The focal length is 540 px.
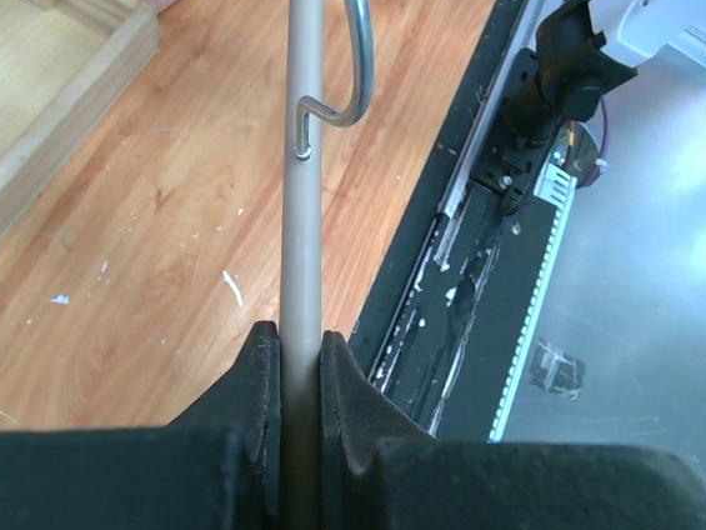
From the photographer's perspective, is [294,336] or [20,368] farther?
[20,368]

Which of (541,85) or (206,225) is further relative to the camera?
(541,85)

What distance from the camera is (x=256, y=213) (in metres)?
0.483

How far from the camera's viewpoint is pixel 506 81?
2.023 ft

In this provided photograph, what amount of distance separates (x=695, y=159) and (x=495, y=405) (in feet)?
1.421

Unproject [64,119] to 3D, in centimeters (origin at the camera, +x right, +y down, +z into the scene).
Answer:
(-22.4, -11.3, 40.0)

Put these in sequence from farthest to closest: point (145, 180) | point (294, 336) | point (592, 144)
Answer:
point (592, 144)
point (145, 180)
point (294, 336)

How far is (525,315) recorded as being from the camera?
1.773 ft

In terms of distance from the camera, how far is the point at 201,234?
0.459 m

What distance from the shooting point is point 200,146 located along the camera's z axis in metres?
0.484

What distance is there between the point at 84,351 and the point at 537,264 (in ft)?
1.418

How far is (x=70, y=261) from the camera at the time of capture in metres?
0.416

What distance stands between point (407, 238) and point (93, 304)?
11.46 inches

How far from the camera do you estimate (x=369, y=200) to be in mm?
525

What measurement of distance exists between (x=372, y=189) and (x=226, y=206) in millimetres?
145

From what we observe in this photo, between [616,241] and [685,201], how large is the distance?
12.8 centimetres

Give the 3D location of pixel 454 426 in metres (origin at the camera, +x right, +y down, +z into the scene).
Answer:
(0.088, 0.142, 0.480)

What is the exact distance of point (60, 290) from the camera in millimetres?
407

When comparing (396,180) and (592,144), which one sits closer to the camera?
(396,180)

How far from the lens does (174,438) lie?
0.109ft

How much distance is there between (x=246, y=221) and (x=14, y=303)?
0.647ft

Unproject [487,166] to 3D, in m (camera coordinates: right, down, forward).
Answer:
(0.140, -0.103, 0.579)

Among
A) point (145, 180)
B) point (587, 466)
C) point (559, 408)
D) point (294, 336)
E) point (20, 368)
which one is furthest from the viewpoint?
point (559, 408)
